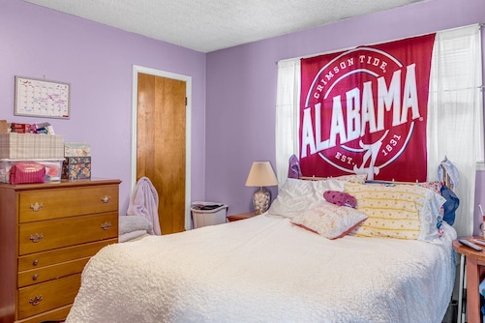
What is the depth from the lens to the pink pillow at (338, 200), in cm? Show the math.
Edge pixels: (323, 195), (357, 201)
True size parallel to the image plane ≈ 26.4 cm
Size in pixels = √((357 − 323)² + (201 − 195)²) = 35 px
Focal length ≈ 350 px
Distance = focal length × true size ÷ size in pixels = 350 × 26.4 ÷ 35 = 264.0 cm
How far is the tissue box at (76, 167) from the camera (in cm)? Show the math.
Edge pixels: (62, 168), (91, 168)
True size parallel to the image plane ≈ 24.5 cm
Size in pixels = 91 − 62 = 29 px
Distance = focal length × true size ÷ size in pixels = 350 × 24.5 ÷ 29 = 295.7 cm
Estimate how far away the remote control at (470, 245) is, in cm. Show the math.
Edge pixels: (458, 239), (482, 250)
True size parallel to the image plane ≈ 16.5 cm
Size in pixels = √((482 − 458)² + (250 − 239)²) = 26 px
Distance = focal length × true size ÷ size in pixels = 350 × 16.5 ÷ 26 = 222.1 cm
